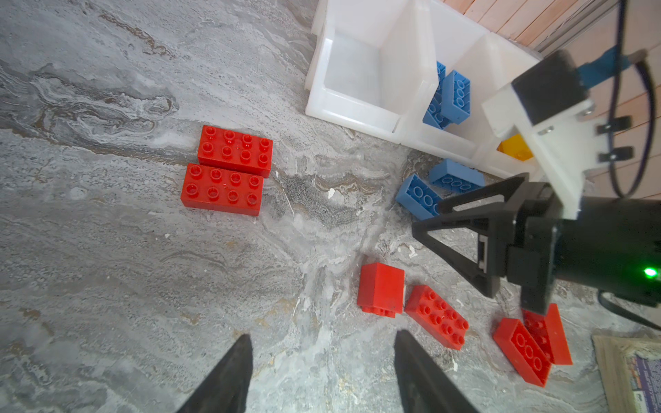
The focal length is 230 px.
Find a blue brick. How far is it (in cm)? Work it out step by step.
Pixel: (455, 105)
Edge pixels: (455, 71), (455, 123)
Apparent size = 123 - 71 = 52 px
True size ≈ 7.3 cm
Distance from the camera = focal length * true size / apparent size = 230 * 7.3 / 52 = 32.3 cm
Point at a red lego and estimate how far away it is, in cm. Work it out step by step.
Pixel: (428, 308)
Edge pixels: (426, 330), (448, 305)
Apparent size = sqrt((448 - 426)^2 + (330 - 305)^2) = 33 px
True size ≈ 3.5 cm
Distance from the camera = focal length * true size / apparent size = 230 * 3.5 / 33 = 24.4 cm
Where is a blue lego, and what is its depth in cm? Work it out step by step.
Pixel: (418, 198)
Edge pixels: (409, 210), (430, 188)
Apparent size = sqrt((430 - 409)^2 + (210 - 188)^2) = 30 px
True size ≈ 3.9 cm
Distance from the camera = focal length * true size / apparent size = 230 * 3.9 / 30 = 29.9 cm
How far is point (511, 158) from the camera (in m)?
0.32
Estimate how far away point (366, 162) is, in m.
0.29
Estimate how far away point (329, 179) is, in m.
0.27
